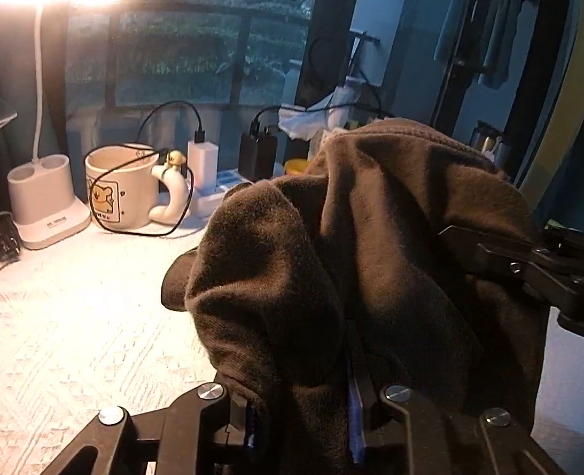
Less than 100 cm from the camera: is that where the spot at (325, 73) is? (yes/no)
yes

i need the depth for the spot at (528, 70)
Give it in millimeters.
approx. 802 mm

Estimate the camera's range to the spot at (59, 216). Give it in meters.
approx. 0.333 m

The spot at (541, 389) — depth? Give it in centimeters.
approx. 24.5 cm

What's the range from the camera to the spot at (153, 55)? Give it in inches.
approx. 15.2 in

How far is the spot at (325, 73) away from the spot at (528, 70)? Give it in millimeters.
approx. 846 mm

